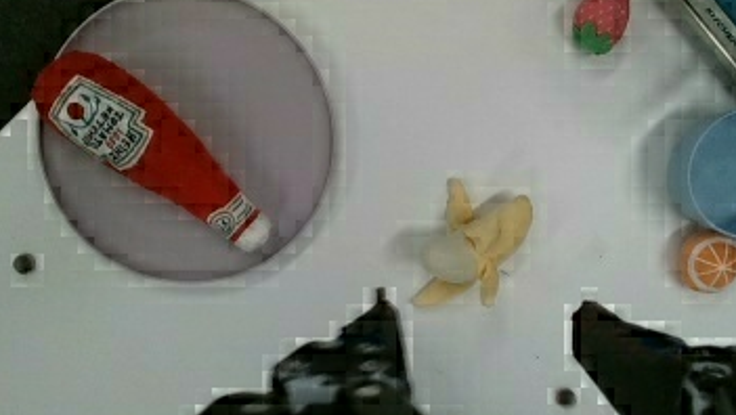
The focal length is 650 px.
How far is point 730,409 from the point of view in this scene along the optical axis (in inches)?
4.54

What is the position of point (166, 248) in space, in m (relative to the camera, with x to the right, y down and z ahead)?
(-0.172, 0.035, 0.553)

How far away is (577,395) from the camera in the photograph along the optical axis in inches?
22.27

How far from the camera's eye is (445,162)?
570 mm

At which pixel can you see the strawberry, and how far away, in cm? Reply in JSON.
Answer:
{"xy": [602, 17], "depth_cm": 53.4}

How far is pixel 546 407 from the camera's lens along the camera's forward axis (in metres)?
0.56

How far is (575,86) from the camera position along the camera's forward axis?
1.876ft

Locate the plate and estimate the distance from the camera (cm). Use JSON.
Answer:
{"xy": [298, 126], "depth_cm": 56.1}

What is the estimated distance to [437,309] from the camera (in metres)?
0.56

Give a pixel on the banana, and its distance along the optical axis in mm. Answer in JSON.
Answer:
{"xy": [474, 250], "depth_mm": 551}

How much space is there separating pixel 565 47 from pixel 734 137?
164 mm

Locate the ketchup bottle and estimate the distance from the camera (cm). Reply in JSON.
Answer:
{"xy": [152, 147], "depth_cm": 50.1}

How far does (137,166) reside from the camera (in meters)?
0.51

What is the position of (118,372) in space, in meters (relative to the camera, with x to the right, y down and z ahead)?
(-0.215, 0.142, 0.558)

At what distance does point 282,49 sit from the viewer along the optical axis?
1.841 feet

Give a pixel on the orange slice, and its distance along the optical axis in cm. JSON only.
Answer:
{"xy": [711, 258], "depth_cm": 55.7}

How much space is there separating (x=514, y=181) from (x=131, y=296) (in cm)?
35.0

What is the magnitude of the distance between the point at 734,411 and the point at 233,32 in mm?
516

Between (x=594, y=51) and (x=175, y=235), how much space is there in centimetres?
39.2
